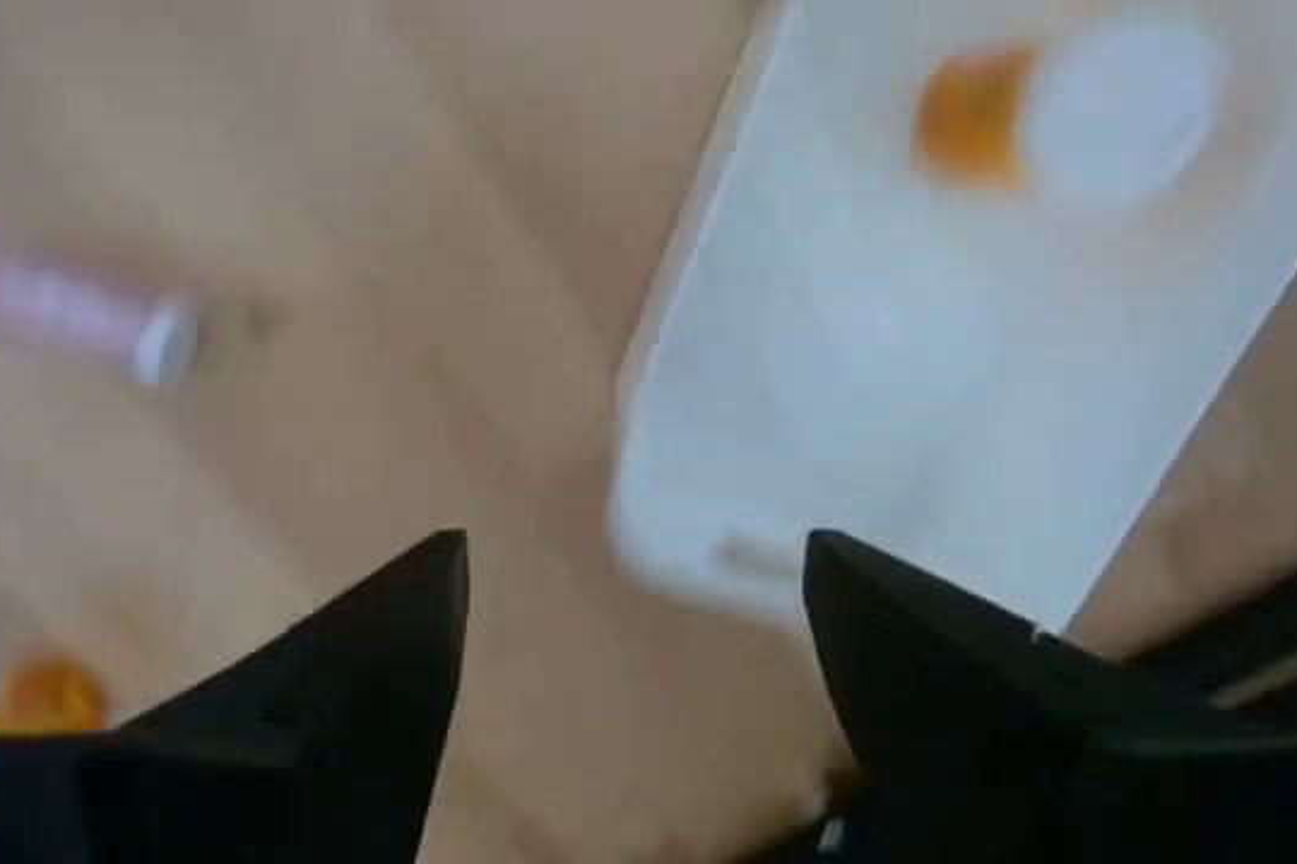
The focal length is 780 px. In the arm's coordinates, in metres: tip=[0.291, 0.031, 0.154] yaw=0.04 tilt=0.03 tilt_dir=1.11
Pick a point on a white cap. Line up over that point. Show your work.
White cap: at (1120, 116)
Where the gripper would land: (607, 325)
Error right in the picture ≈ 0.117 m
Error up in the picture ≈ 0.064 m
Picture right, in the arm's axes = (cos(yaw), sin(yaw)) = (cos(0.04), sin(0.04)) = (0.999, 0.040)
Picture up, in the arm's axes = (-sin(yaw), cos(yaw)) = (-0.040, 0.999)
Move = error right × picture right + error up × picture up = 0.117 × (0.999, 0.040) + 0.064 × (-0.040, 0.999) = (0.114, 0.069) m
Target = tip + move = (0.291, 0.031) + (0.114, 0.069) = (0.405, 0.100) m
Distance to move = √(0.114² + 0.069²) = 0.133 m
Lined up before the move (within 0.02 m)? 0.133 ≥ 0.02, so no
